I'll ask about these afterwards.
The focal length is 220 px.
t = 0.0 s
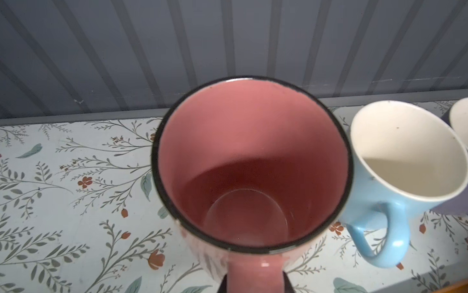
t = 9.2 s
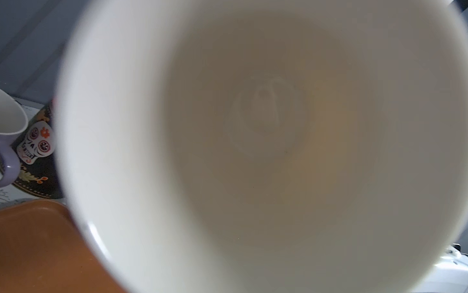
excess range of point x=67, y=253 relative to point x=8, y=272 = 59 mm
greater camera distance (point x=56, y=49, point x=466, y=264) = point x=56, y=49
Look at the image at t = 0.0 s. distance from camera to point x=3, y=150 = 303 mm
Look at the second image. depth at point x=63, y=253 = 302 mm
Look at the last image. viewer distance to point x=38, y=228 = 301 mm
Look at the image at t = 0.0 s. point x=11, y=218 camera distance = 250 mm
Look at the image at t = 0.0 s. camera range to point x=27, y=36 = 277 mm
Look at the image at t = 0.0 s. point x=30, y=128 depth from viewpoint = 321 mm
